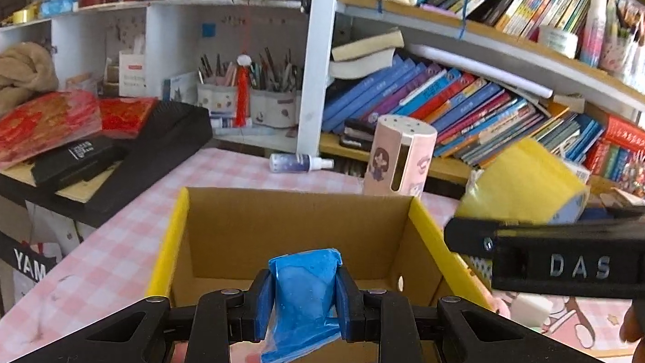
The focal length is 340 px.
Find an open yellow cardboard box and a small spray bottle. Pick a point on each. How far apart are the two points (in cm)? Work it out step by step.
Open yellow cardboard box: pixel (167, 244), depth: about 23.9 cm
Small spray bottle: pixel (300, 163), depth: about 61.9 cm
Offset in the image plane: about 13.0 cm
Depth offset = 61.9 - 23.9 = 38.0 cm
Total distance = sqrt(offset in the image plane^2 + depth offset^2) = sqrt(13.0^2 + 38.0^2) = 40.2 cm
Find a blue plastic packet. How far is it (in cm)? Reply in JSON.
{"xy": [302, 299], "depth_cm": 12.4}
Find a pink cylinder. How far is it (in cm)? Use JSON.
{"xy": [399, 157], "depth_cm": 41.1}
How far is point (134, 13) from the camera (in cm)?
89.5
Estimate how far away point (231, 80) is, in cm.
80.1
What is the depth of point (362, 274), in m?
0.39
